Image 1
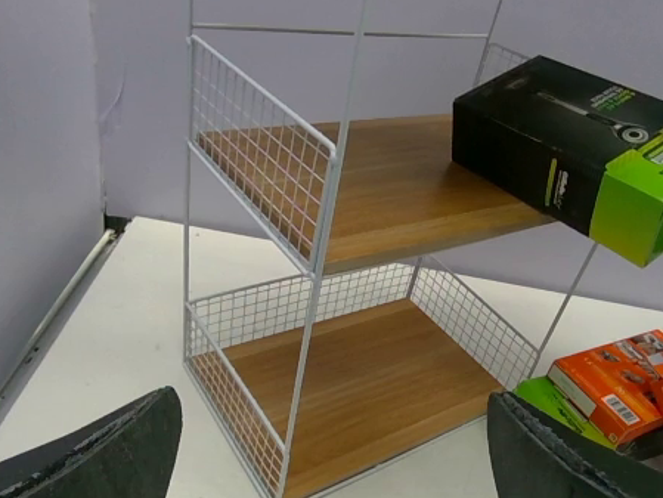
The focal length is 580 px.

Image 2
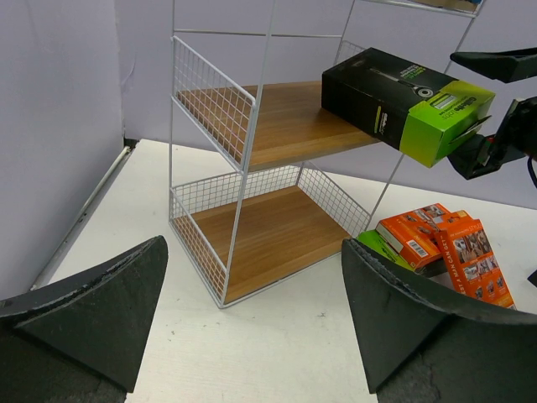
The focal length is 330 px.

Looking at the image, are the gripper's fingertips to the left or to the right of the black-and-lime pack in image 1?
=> left
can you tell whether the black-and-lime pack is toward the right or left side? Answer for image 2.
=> right
